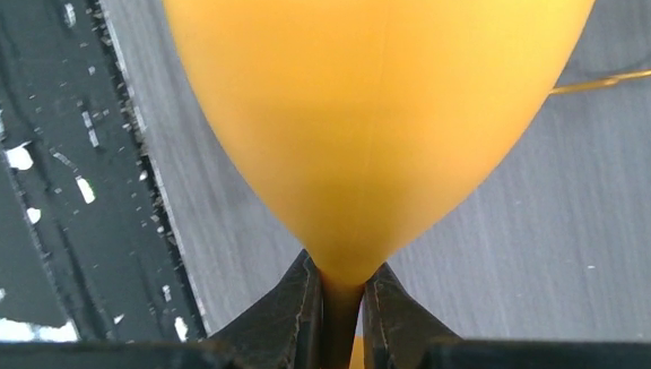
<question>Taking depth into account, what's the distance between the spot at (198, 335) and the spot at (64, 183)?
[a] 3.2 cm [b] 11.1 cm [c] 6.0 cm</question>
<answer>b</answer>
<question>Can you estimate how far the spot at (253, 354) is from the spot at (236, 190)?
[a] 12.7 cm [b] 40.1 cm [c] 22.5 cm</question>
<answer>c</answer>
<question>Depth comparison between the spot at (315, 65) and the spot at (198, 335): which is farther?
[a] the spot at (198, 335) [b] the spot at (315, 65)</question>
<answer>a</answer>
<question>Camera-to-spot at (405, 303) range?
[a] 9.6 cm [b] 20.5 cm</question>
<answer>a</answer>
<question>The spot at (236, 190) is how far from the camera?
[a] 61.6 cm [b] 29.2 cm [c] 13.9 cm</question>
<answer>b</answer>
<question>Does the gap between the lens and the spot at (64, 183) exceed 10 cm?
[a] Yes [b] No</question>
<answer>a</answer>
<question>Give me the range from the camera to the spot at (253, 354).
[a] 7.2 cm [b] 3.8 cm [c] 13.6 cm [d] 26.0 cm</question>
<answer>a</answer>
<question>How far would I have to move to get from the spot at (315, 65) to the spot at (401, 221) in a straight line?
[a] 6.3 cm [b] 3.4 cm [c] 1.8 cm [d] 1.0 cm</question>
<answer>b</answer>
